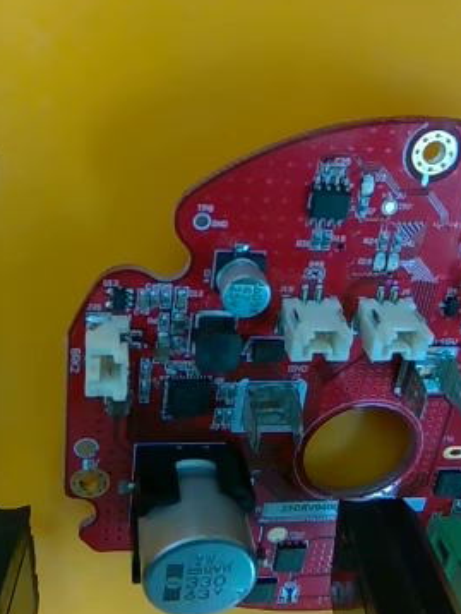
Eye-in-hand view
Operator: The round red circuit board at <331, 192> — depth?
Robot: 3.4 inches from the camera.
Operator: What's the camera depth reading for pixel <405, 566>?
Robot: I'd estimate 3.7 inches.
Operator: Report the point-to-point distance between pixel <405, 566> and the round red circuit board at <331, 192>.
Robot: Around 1.9 inches, point to point.
Operator: Find the distance between pixel <187, 343> and the camera.
Robot: 3.7 inches.
Operator: Give the depth of pixel <312, 136> relative to the camera.
Robot: I'd estimate 3.3 inches.
